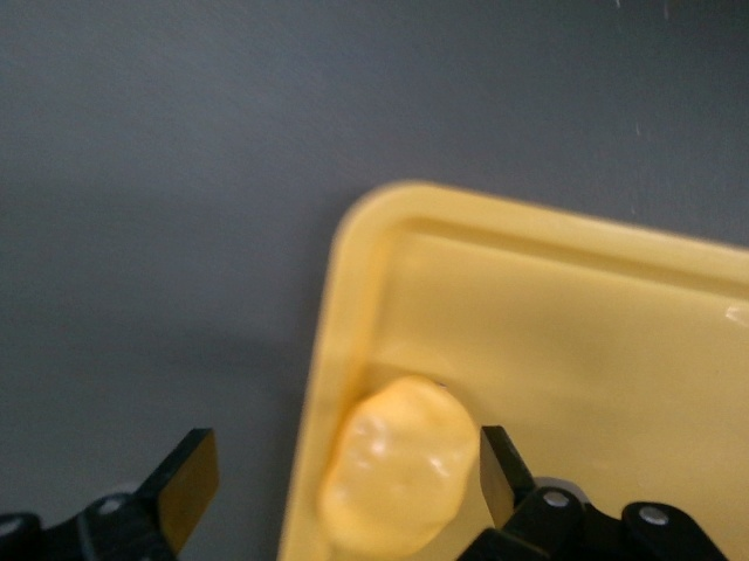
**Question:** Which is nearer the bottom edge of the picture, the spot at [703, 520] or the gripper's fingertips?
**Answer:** the spot at [703, 520]

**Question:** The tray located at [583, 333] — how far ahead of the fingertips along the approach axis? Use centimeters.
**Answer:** 8.0 cm

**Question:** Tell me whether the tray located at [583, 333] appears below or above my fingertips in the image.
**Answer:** above

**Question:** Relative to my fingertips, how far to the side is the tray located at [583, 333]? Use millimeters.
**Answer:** right 120 mm

